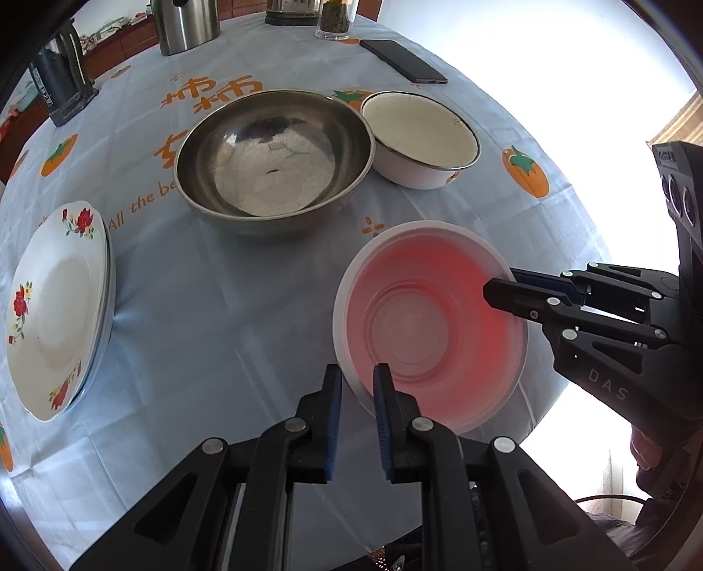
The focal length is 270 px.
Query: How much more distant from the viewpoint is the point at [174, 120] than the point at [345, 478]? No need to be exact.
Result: About 54 mm
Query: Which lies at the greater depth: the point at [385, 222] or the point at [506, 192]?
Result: The point at [506, 192]
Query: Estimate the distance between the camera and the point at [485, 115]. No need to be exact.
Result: About 285 mm
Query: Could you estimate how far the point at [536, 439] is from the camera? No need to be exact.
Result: About 177 mm
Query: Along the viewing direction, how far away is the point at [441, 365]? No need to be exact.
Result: About 170 mm
